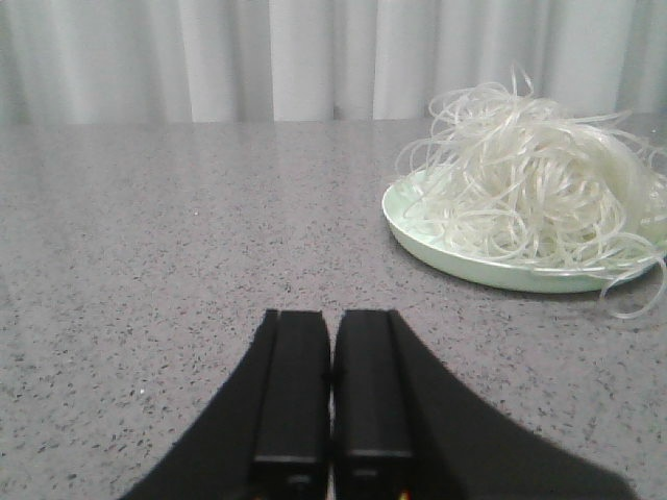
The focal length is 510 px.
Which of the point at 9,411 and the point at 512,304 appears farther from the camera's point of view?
the point at 512,304

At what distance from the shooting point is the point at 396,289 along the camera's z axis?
295 millimetres

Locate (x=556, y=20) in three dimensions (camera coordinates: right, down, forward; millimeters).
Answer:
(286, -267, 665)

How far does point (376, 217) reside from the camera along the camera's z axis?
391mm

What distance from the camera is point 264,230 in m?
0.373

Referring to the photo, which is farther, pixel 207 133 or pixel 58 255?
pixel 207 133

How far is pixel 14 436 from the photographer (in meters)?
0.202

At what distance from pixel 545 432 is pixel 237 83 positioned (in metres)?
0.614

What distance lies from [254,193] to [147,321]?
0.192 metres

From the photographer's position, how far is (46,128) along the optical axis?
2.261ft

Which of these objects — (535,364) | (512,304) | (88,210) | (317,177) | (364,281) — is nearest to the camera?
(535,364)

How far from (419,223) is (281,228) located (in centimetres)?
10.0

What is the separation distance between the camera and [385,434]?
3.11 inches

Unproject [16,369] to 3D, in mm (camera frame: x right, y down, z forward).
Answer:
(-148, 66, 240)

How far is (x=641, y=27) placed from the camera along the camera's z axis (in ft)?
2.155

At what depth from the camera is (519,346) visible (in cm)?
24.5

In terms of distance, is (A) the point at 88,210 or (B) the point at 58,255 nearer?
(B) the point at 58,255

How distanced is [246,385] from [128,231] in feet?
1.063

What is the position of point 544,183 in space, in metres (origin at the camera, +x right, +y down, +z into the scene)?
(0.121, -0.025, 0.295)

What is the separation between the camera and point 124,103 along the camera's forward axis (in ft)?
2.317

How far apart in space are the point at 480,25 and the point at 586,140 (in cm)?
40.9

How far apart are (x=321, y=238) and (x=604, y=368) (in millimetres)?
191

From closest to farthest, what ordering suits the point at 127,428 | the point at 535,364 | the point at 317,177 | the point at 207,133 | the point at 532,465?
the point at 532,465, the point at 127,428, the point at 535,364, the point at 317,177, the point at 207,133
